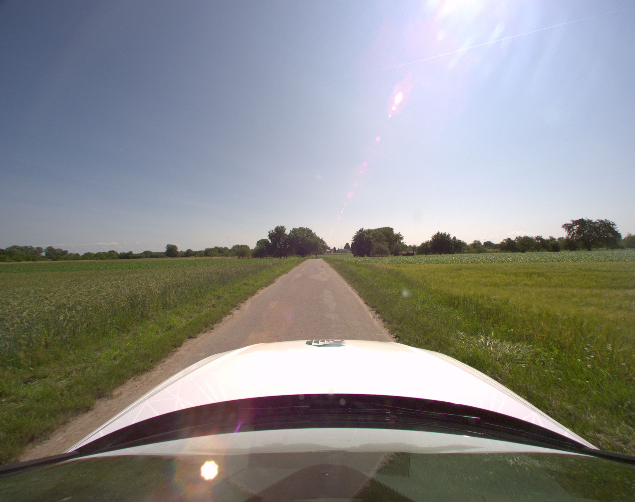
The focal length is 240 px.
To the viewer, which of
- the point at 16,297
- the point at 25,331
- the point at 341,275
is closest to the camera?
the point at 25,331

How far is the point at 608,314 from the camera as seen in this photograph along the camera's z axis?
446 cm

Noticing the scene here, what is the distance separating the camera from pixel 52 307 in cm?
482

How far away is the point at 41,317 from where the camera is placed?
4.31 m

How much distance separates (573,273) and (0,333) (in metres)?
20.9

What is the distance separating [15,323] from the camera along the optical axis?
4080mm

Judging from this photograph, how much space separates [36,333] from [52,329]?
10.9 inches

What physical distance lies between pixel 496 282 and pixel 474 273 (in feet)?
7.93

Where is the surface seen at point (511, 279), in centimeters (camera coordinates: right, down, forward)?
(902, 140, 1131)

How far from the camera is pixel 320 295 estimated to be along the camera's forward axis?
828cm

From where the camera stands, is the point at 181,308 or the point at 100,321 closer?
the point at 100,321

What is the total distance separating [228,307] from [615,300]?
424 inches

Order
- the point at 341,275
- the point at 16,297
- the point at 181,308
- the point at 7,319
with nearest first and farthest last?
the point at 7,319
the point at 181,308
the point at 16,297
the point at 341,275

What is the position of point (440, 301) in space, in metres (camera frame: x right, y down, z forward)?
(2.95, 1.28, 5.93)

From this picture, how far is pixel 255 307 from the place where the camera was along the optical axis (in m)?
7.07

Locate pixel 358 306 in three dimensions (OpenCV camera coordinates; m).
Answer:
(1.02, 1.56, 6.68)

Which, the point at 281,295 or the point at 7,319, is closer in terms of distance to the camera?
the point at 7,319

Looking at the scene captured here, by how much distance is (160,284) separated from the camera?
8039mm

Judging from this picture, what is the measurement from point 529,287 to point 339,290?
22.9 ft

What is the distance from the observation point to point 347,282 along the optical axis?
11225mm

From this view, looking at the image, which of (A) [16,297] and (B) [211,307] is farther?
(A) [16,297]

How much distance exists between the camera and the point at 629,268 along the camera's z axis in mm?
14920

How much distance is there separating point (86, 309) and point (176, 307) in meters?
1.92
